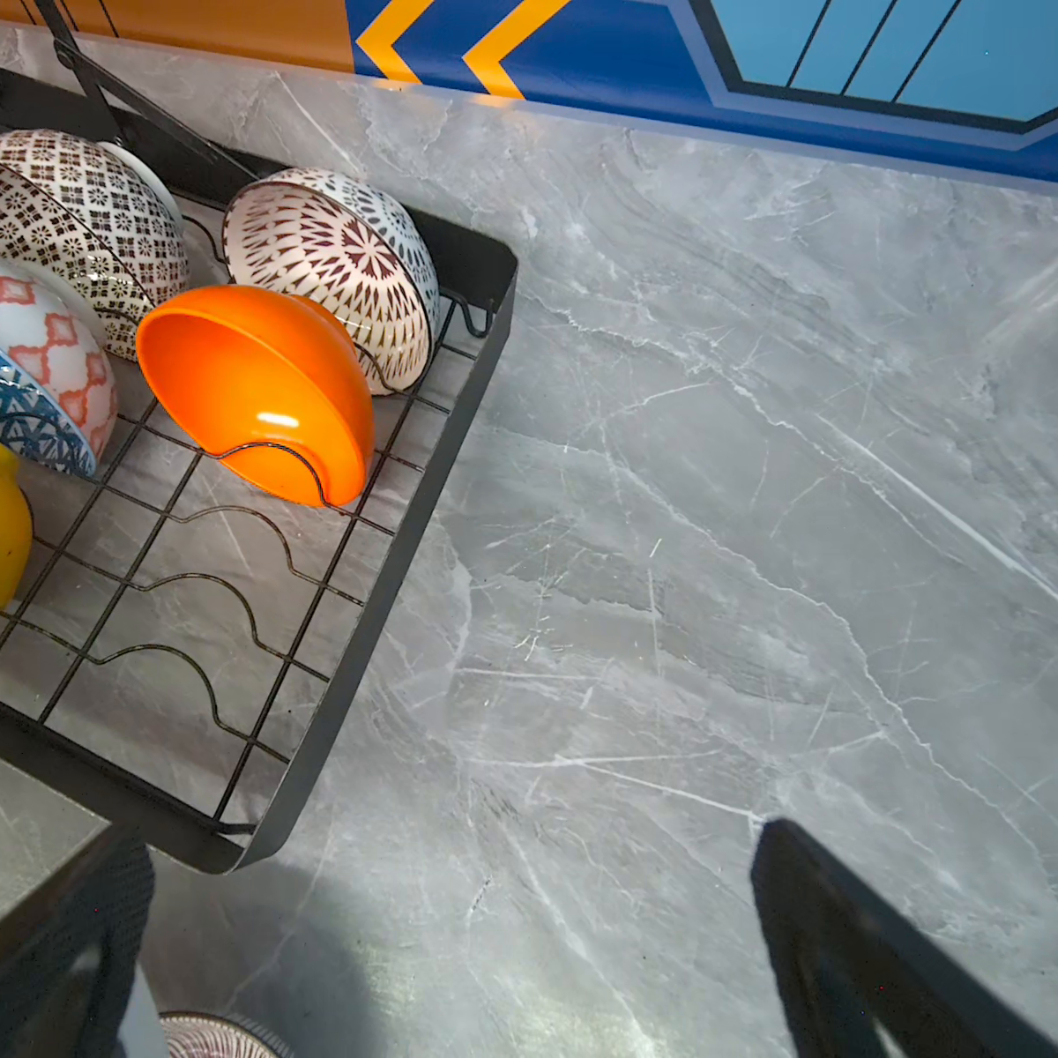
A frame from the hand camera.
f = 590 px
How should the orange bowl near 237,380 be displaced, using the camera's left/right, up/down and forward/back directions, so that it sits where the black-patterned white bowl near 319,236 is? right by 1.8 inches / up by 2.1 inches / back by 1.1 inches
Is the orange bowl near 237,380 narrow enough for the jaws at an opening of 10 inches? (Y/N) Y
